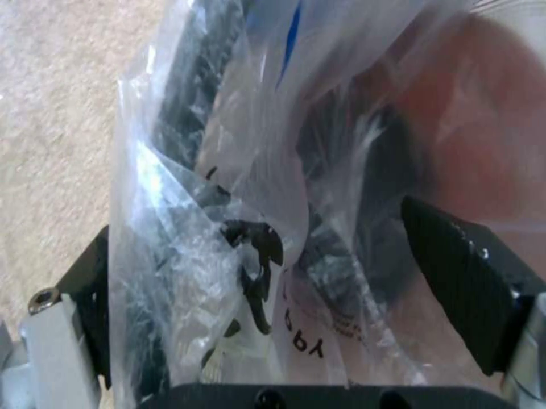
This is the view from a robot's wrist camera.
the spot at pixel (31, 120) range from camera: 0.279 m
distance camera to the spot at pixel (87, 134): 0.283 m
